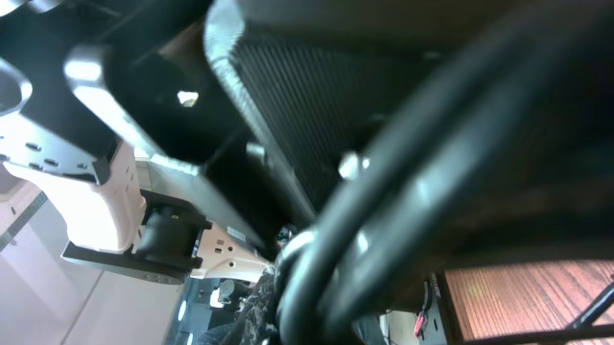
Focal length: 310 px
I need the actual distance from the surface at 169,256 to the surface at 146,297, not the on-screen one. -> 107.4 in
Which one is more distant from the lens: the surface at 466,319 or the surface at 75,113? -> The surface at 466,319
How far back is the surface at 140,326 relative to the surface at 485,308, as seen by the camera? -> 84.5 in
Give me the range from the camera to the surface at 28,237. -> 88.0 in
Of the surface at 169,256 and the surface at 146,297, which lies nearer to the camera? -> The surface at 169,256
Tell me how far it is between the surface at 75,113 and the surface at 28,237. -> 112.8 in
